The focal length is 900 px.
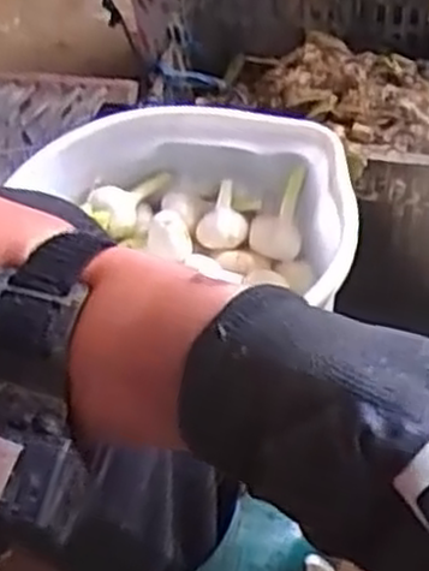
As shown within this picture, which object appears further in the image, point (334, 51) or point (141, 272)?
point (334, 51)

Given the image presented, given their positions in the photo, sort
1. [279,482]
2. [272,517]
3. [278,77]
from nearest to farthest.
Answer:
1. [279,482]
2. [272,517]
3. [278,77]

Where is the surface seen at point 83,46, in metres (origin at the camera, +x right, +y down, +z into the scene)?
(-0.187, -0.344, 1.304)

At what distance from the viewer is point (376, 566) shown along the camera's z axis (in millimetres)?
298

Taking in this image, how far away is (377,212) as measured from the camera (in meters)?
0.814

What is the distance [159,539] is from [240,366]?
325 millimetres

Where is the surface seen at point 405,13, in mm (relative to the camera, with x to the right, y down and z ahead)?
(210, -300, 962)

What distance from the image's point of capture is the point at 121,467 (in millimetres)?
540

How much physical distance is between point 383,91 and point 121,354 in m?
0.646

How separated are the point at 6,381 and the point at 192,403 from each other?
0.069 metres

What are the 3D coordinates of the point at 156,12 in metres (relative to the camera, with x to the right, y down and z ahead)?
(-0.069, -0.329, 1.082)

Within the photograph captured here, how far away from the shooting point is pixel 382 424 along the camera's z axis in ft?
0.823

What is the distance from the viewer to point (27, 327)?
0.314 meters

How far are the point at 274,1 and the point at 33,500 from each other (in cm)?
77.9

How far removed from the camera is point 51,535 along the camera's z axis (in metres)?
0.307

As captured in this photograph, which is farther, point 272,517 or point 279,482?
point 272,517

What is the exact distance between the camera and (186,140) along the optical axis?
2.548 feet

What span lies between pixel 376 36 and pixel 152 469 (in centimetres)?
61.6

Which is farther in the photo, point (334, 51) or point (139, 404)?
point (334, 51)

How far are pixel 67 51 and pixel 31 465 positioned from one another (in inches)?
42.54

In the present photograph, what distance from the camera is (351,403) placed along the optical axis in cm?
25.7

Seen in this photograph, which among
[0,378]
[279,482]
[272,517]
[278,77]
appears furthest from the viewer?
[278,77]

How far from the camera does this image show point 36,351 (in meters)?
0.310
